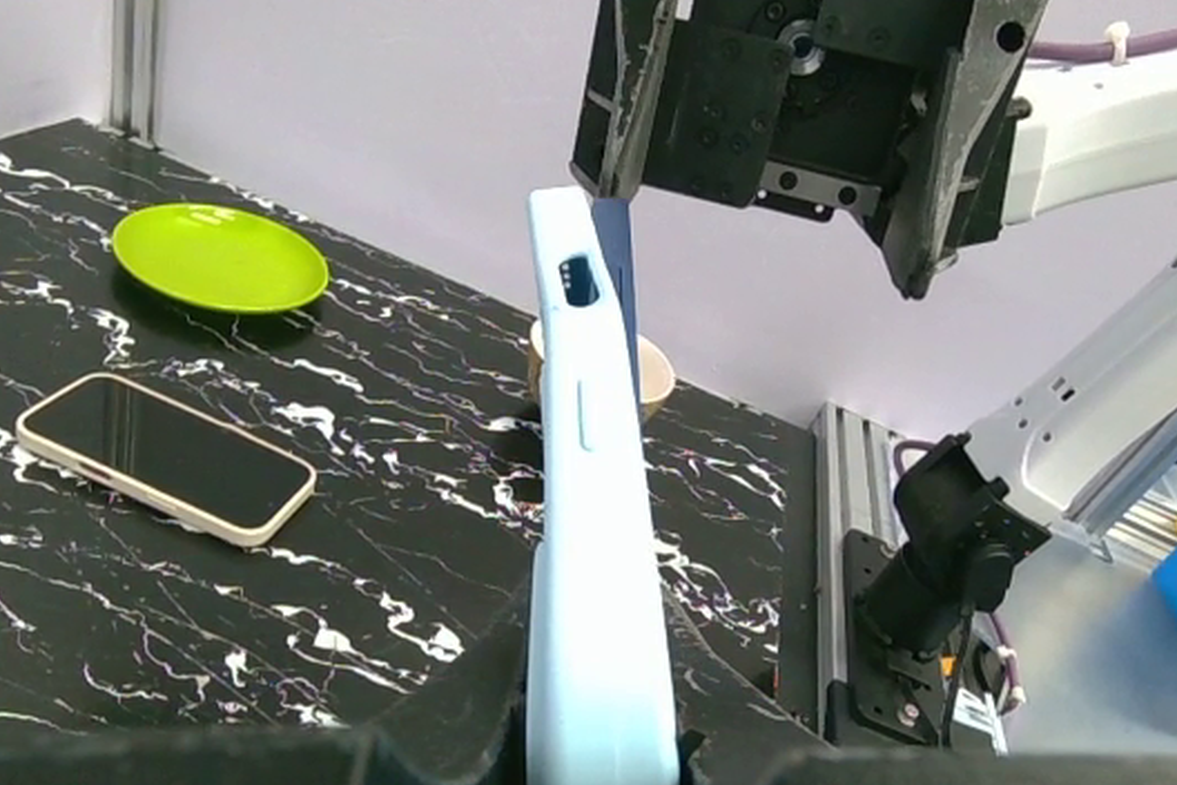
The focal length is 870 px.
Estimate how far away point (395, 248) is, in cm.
80.3
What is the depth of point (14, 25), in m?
0.67
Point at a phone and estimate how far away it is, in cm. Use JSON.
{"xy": [110, 429], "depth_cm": 49.6}
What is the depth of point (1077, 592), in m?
0.79
